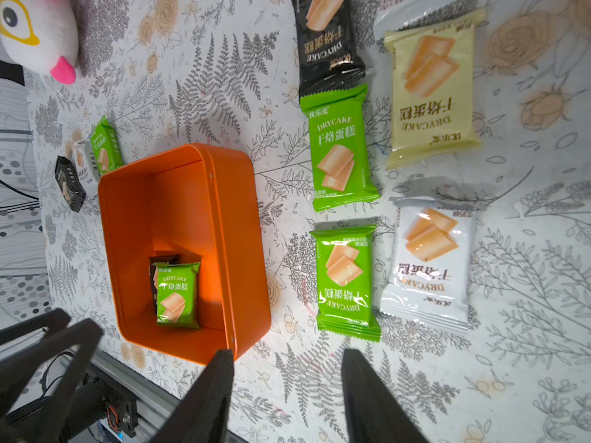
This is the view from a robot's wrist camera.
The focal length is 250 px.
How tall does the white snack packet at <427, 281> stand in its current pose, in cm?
approximately 2 centimetres

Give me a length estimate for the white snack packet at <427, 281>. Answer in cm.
approximately 8 centimetres

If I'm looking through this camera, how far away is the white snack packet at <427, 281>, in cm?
approximately 16 centimetres

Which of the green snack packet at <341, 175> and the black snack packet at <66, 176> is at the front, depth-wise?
the green snack packet

